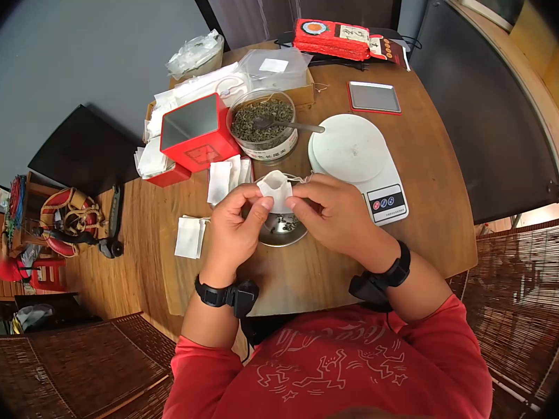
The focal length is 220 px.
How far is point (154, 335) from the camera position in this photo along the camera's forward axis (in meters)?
0.960

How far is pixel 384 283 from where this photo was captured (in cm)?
27.0

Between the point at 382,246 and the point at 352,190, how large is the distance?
0.087 meters

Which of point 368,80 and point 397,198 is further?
point 368,80

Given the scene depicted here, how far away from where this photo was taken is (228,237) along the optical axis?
26.9cm

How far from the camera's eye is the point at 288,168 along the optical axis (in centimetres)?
41.0

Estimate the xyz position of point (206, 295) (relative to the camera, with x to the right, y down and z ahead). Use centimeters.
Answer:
(-10.8, 12.8, 28.8)

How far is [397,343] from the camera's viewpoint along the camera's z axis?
0.868 ft

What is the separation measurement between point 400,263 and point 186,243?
37.9 cm

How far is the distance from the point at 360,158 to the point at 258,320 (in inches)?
17.89

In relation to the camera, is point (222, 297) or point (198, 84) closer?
point (222, 297)

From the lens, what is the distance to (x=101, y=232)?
4.254 feet

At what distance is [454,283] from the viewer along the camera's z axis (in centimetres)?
73.6

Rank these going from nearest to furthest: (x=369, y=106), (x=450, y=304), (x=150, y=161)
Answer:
(x=450, y=304) < (x=150, y=161) < (x=369, y=106)

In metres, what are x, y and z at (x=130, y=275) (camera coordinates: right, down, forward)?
(-1.034, 0.461, 1.185)

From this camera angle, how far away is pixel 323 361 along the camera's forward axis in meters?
0.273

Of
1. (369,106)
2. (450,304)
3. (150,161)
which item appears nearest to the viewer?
(450,304)

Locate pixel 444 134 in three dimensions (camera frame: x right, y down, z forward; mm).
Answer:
(381, -175, 366)

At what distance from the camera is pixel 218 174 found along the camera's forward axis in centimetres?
38.8

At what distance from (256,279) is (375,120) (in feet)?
1.323

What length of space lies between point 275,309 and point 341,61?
0.570 metres

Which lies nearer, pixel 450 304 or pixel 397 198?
pixel 450 304

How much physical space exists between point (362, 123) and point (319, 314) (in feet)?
1.357
